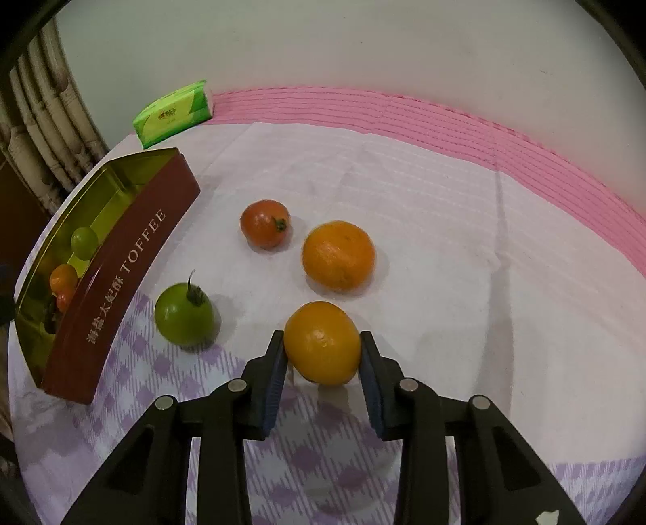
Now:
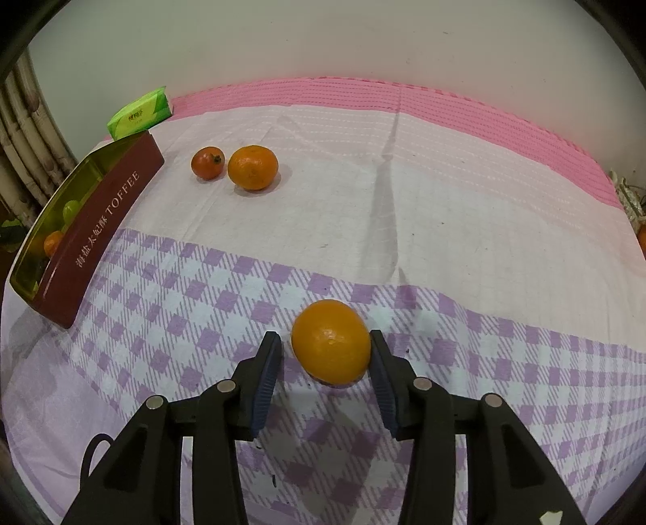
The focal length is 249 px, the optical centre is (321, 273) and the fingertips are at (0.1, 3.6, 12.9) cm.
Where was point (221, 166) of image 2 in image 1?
[285, 232]
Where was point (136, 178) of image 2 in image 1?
[161, 219]
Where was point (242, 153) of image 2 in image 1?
[324, 234]
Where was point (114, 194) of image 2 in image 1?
[132, 243]
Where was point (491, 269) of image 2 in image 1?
[571, 417]
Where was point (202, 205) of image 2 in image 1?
[259, 296]
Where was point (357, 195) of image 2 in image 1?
[475, 324]
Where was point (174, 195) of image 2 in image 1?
[217, 261]
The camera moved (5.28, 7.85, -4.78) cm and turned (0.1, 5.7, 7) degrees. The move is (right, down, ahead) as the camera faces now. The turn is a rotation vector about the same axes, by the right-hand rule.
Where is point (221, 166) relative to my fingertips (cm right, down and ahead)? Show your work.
Match in image 1: (285, 232)
Lens distortion: too large to triangulate
Depth ≈ 20.2 cm
Right of the camera ≈ -9.2 cm
Down from the camera ≈ -9.9 cm
From the fingertips = (right, down, depth) - fingertips = (-9.2, -9.9, 20.2) - (0.1, 3.6, 12.9) = (-9.3, -13.5, 7.3) cm
Between the fingers? no
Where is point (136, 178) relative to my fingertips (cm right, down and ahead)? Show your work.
Match in image 1: (161, 219)
Lens distortion: too large to triangulate
Depth ≈ 20.5 cm
Right of the camera ≈ -20.5 cm
Down from the camera ≈ -10.6 cm
From the fingertips = (right, down, depth) - fingertips = (-20.5, -10.6, 20.5) - (0.1, 3.6, 12.9) = (-20.6, -14.2, 7.6) cm
Between the fingers? no
